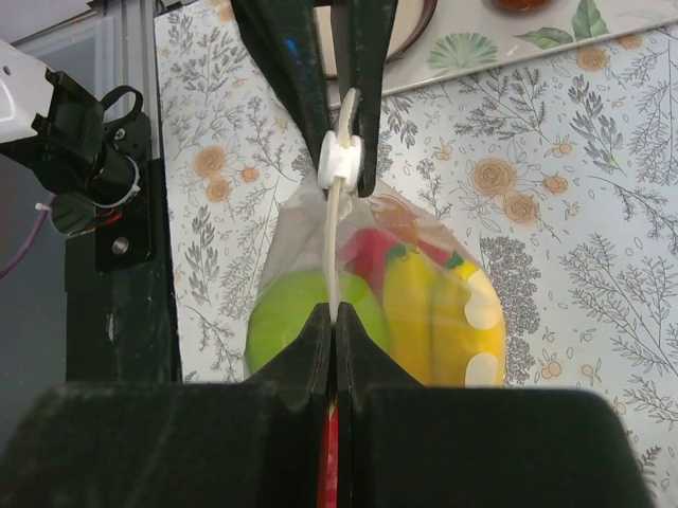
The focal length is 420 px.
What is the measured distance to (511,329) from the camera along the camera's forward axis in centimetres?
34.9

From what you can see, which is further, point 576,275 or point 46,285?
point 46,285

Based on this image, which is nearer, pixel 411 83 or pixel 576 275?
pixel 576 275

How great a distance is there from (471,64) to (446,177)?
0.13 meters

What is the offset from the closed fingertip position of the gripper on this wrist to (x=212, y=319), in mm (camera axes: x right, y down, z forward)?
(-124, 40, 261)

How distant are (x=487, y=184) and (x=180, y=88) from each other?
1.269 feet

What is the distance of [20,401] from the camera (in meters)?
0.43

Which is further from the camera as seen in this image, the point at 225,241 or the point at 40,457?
the point at 225,241

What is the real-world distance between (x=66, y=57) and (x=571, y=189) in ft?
2.21

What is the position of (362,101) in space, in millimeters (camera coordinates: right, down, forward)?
(7, -49, 129)

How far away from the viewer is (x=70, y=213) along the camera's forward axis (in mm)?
490

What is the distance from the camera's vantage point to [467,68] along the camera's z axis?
428mm

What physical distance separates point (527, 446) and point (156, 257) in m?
0.47

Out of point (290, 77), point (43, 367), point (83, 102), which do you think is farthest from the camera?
point (43, 367)

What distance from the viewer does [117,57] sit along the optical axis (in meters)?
0.56

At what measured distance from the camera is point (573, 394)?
0.112ft

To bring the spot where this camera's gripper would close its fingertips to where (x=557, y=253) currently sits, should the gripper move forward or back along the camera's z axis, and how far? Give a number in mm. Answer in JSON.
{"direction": "forward", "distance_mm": 210}

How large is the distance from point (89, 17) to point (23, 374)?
50.3 centimetres

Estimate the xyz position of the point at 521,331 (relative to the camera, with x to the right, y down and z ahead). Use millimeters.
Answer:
(152, 61, 346)

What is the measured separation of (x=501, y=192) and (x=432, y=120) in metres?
0.10

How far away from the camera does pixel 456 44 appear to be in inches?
17.27

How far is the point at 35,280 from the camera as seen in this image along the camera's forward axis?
0.47 meters

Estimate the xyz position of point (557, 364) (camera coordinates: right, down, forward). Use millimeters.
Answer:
(176, 86, 333)

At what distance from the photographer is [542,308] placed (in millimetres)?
349

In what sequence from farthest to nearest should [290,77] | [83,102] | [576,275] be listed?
[83,102], [576,275], [290,77]

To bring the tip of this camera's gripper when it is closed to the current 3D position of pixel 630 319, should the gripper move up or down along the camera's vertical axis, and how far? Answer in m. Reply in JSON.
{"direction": "down", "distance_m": 0.030}

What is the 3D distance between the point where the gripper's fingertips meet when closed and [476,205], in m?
0.28
